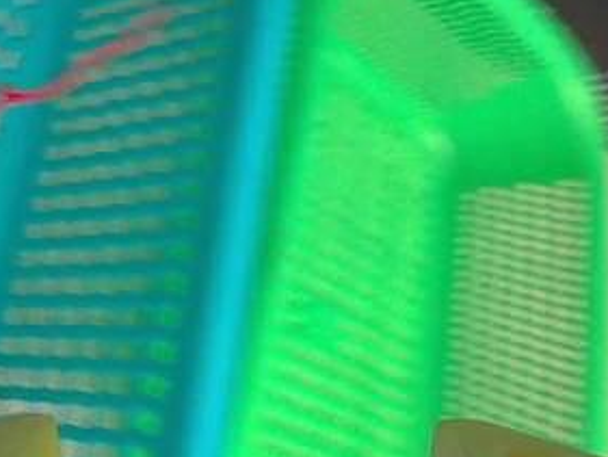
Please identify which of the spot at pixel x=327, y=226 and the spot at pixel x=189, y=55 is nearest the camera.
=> the spot at pixel x=189, y=55
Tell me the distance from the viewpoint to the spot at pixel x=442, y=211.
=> 53.1 cm
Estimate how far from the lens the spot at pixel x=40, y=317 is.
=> 28.7 cm
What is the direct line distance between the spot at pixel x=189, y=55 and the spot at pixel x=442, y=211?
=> 27.2 cm
